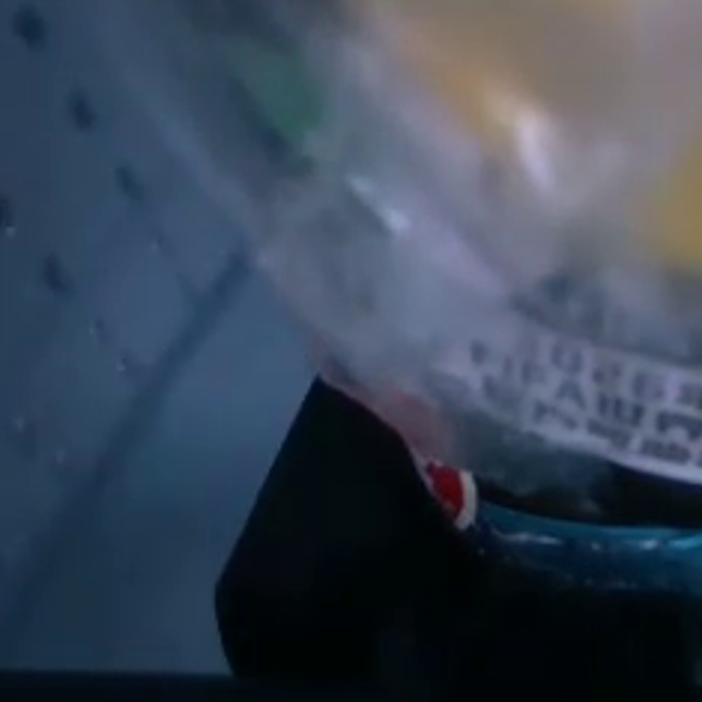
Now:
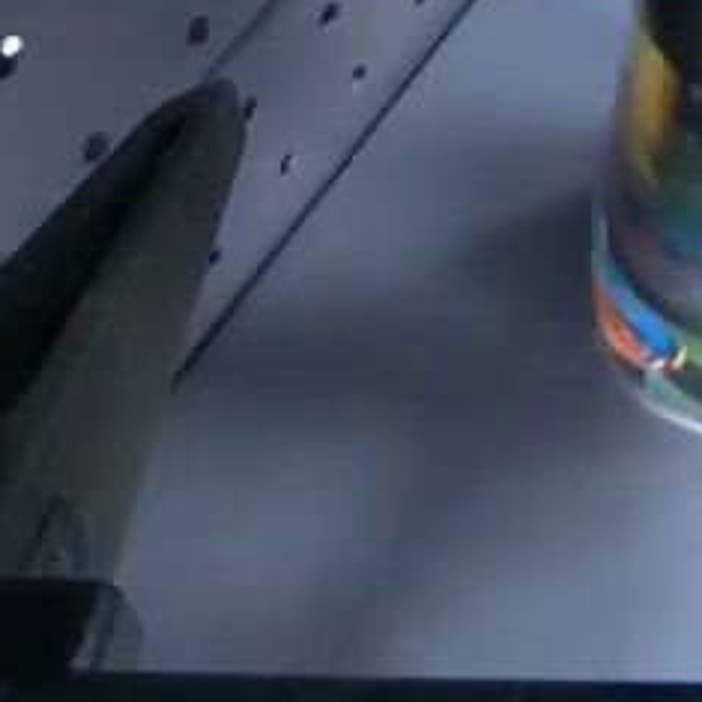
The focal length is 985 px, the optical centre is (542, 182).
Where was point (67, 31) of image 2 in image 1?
[50, 183]
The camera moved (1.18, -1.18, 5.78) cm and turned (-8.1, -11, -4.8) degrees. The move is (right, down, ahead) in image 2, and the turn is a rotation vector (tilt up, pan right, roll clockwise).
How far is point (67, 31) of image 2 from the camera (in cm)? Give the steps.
Same point in image 1: (50, 183)
Lens distortion: small
With the camera's turn undone = (50, 183) rotated by (8.1, 11, 4.8) degrees = (271, 16)
Disparity in x = 271 − 67 = 204 px
Pixels from centre = 271 − 542 = -271 px
Depth = (focal length × move right − pixels from centre × move ahead) ÷ disparity = (985 × 1.18 − (-271) × 5.78) ÷ 204 = (1162.3 − (-1566.38)) ÷ 204 = 2728.68 ÷ 204 = 13.4 cm
